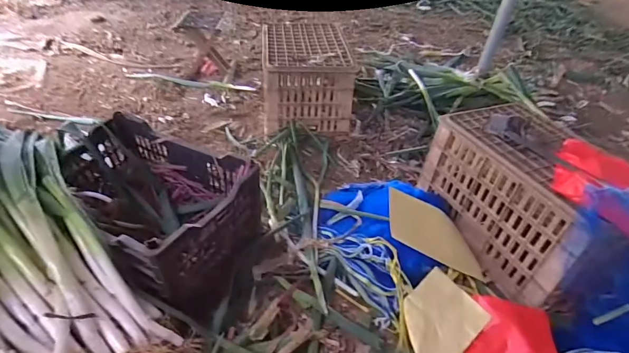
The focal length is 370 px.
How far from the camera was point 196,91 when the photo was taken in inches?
65.61

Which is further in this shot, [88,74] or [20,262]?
[88,74]

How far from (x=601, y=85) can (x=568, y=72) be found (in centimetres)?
17.2

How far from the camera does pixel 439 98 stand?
5.395ft

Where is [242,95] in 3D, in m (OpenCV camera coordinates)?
(-0.321, -0.361, 1.661)

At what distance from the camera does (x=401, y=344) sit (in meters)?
0.819

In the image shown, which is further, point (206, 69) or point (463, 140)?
point (206, 69)

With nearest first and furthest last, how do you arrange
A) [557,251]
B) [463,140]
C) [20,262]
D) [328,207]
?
[20,262], [557,251], [463,140], [328,207]

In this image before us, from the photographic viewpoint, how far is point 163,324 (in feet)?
2.281

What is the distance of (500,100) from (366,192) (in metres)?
0.938

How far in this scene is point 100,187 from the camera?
3.282 feet

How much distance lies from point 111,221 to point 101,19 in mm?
1939

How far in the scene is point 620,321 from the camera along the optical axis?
814mm

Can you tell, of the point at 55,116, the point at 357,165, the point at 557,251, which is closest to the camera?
the point at 557,251

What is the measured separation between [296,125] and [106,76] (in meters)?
1.027

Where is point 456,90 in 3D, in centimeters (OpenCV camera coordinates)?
(62.8, -38.2, 165.3)

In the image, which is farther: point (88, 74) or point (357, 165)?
point (88, 74)

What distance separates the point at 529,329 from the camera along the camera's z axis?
0.806 meters

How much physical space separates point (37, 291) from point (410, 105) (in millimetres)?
1415

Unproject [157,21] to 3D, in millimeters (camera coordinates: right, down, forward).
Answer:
(-974, -964, 2314)

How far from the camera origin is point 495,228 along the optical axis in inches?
37.41

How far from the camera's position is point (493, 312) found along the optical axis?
2.793 ft

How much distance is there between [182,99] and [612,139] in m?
1.873
